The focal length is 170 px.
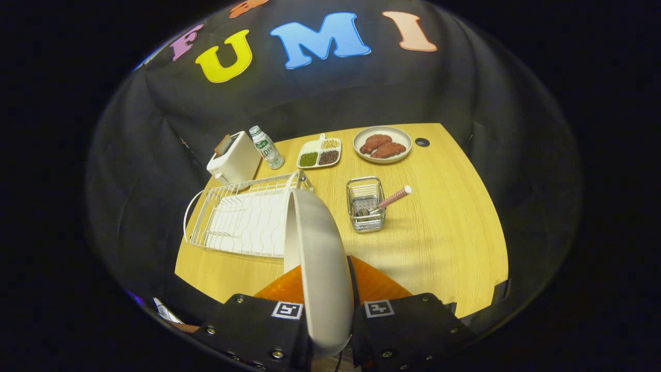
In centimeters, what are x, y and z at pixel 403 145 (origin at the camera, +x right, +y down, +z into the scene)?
(22.6, -18.0, 51.6)

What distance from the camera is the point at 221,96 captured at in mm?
527

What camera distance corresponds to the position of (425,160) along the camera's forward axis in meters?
0.479

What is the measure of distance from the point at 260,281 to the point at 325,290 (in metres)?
0.388

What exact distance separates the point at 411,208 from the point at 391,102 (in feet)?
1.803

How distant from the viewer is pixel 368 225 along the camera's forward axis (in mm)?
356

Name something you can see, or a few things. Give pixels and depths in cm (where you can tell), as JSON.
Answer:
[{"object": "table", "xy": [444, 227], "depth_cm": 32.7}, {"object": "rack", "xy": [242, 219], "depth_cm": 48.5}, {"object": "wire basket", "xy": [365, 211]}, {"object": "spoon", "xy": [387, 200], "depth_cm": 28.9}]

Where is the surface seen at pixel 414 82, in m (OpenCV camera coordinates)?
(0.329, -0.529, 0.506)

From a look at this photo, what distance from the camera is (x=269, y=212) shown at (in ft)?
1.576

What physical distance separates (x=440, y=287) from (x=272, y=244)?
16.36 inches

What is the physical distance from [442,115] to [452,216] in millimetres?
615

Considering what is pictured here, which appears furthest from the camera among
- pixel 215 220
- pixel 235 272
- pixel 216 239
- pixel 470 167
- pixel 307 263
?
pixel 215 220

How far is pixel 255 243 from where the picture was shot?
41.7 cm

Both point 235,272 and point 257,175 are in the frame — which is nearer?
point 235,272

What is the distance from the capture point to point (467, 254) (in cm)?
26.3

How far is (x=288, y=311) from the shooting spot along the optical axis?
59 mm

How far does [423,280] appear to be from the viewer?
0.865ft

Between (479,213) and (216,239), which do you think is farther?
(216,239)
